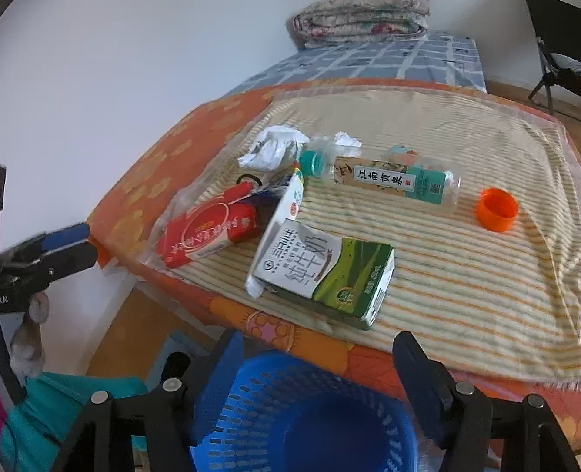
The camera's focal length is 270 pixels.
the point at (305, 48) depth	1362 millimeters.
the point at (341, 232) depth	275 millimeters.
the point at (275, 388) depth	332 millimeters.
